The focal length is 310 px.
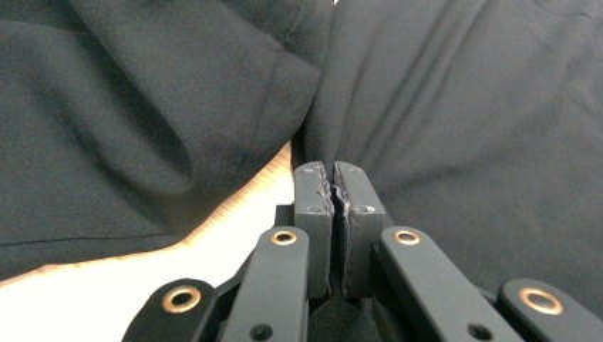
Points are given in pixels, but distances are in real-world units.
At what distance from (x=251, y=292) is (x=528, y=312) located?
4.9 cm

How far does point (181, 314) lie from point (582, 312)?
0.224ft

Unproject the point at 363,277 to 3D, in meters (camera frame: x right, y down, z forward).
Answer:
(0.017, 0.028, 0.083)

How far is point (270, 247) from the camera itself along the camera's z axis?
0.230 feet

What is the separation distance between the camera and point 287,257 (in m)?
0.067

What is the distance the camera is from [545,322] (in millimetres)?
51

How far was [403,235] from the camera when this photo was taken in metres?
0.072

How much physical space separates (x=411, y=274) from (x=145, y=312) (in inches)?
1.98

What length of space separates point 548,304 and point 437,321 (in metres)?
0.023

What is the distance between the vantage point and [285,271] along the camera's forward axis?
0.206 ft

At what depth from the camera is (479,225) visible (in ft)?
0.525

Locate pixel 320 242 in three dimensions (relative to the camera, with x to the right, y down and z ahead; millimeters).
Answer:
(5, 19, 81)

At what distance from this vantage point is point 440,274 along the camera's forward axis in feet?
0.200

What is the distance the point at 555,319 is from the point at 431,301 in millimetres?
20

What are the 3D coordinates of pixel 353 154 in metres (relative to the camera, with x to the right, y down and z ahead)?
(0.027, -0.009, 0.155)

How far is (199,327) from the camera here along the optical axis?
5.1cm

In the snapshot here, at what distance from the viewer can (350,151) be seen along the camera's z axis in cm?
15.5
